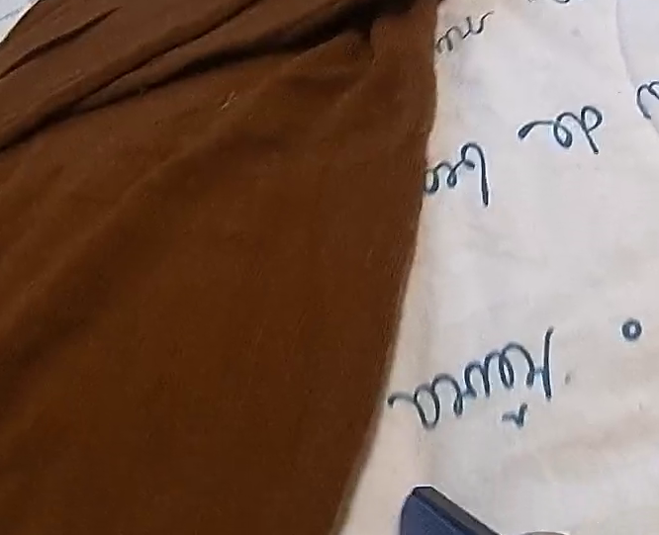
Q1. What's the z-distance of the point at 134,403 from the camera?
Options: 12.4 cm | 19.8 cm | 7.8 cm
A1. 19.8 cm

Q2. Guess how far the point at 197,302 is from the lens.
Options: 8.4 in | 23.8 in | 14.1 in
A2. 8.4 in

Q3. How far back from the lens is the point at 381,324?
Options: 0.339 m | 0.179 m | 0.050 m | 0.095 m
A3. 0.179 m

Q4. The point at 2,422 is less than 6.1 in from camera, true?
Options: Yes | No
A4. No

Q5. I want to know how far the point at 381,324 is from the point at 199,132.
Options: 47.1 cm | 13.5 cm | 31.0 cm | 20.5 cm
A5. 13.5 cm

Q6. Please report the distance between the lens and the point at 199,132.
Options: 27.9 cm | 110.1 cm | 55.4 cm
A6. 27.9 cm

